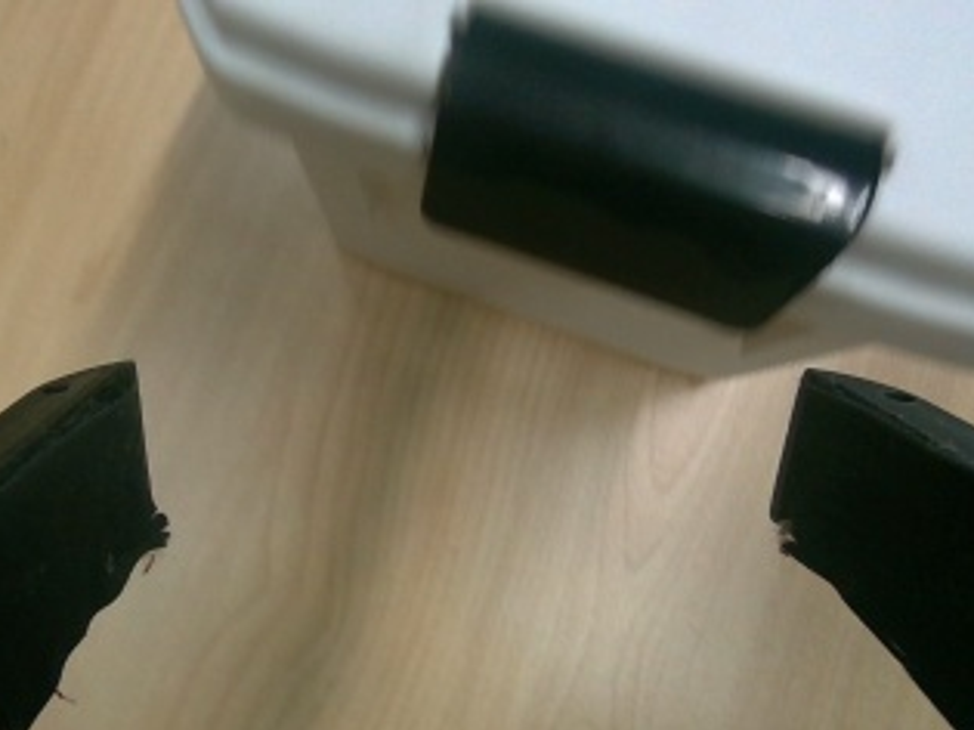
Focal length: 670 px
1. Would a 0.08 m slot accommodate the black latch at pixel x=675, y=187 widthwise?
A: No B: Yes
B: Yes
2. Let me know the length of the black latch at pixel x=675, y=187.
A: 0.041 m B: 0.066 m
B: 0.066 m
